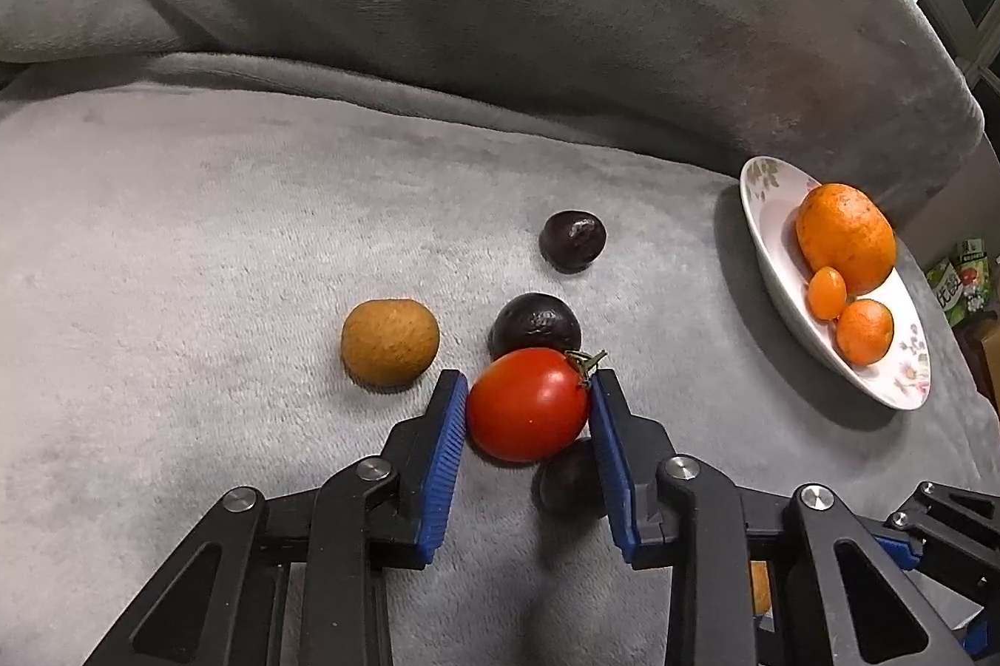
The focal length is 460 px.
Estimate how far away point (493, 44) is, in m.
0.19
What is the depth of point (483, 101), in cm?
22.2
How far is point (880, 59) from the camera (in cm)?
21.9
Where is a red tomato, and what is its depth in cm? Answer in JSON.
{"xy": [526, 403], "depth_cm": 11.0}
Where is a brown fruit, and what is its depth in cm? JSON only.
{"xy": [390, 336], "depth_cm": 11.3}
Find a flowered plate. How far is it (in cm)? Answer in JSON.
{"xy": [773, 186], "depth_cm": 25.7}
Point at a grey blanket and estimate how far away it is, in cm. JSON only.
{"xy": [160, 256], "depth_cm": 11.2}
